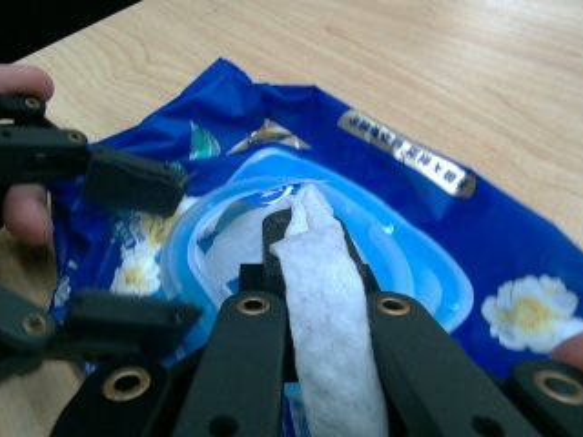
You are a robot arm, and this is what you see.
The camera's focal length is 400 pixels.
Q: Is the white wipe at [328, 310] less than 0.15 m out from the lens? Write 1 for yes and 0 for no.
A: 1
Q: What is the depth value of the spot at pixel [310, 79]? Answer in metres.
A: approx. 0.243 m
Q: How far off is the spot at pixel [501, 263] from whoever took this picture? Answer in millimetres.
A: approx. 140 mm
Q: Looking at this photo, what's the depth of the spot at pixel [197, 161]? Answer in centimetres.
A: approx. 18.5 cm
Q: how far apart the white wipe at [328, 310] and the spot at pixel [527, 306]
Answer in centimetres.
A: approx. 8.7 cm
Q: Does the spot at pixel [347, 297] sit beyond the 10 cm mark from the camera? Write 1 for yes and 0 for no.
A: 0
